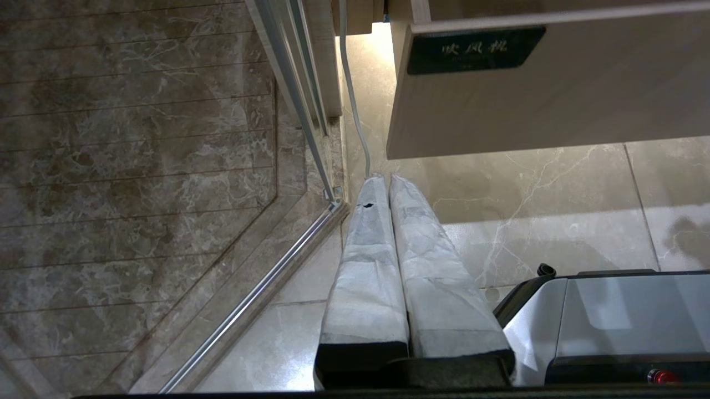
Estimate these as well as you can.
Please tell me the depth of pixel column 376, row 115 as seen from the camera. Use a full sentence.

Seen from the camera, pixel column 376, row 115 lies at a depth of 70.5 centimeters.

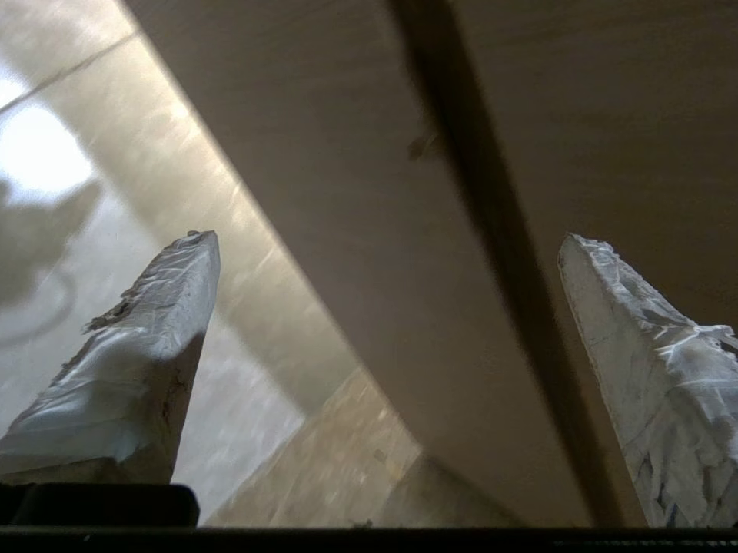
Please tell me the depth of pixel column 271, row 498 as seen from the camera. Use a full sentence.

Seen from the camera, pixel column 271, row 498 lies at a depth of 67.4 centimeters.

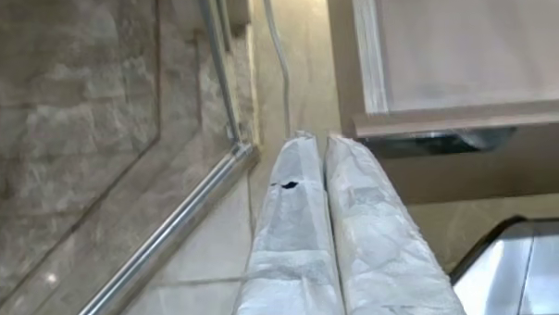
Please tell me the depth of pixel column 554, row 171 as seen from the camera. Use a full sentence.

Seen from the camera, pixel column 554, row 171 lies at a depth of 46.1 centimeters.

